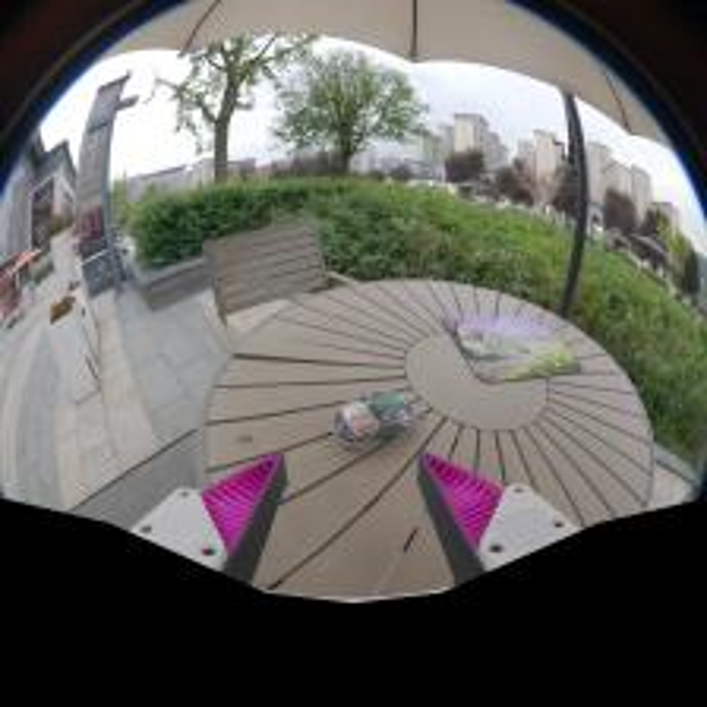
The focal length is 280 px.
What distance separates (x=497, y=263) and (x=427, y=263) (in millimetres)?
567

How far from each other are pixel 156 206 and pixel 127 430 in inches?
99.22

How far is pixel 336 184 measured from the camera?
356.4 centimetres

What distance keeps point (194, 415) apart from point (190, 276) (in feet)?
6.890

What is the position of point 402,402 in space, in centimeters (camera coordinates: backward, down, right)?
(-32.0, 5.9, 5.7)

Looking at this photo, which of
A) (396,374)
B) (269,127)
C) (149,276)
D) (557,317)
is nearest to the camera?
(396,374)

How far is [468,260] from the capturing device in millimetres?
1814

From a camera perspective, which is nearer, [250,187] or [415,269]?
[415,269]

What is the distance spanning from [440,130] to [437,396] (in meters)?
6.825

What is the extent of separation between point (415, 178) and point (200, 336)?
19.652 ft

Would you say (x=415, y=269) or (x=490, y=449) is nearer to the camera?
(x=490, y=449)

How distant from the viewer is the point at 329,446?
295 millimetres

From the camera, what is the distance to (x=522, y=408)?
33.8cm

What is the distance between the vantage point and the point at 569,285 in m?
0.816

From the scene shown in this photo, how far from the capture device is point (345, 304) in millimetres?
612

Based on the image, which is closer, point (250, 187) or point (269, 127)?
point (250, 187)

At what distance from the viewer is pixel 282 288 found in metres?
1.073

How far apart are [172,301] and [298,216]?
5.698ft

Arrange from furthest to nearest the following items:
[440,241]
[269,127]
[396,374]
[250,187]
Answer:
[269,127]
[250,187]
[440,241]
[396,374]

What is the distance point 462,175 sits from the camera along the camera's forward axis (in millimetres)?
4892

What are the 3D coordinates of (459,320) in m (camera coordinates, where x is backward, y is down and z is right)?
(-0.547, -0.067, 0.220)

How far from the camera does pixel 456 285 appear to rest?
0.732 meters

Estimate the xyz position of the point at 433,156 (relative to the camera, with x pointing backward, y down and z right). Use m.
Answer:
(-5.010, -4.565, 1.862)
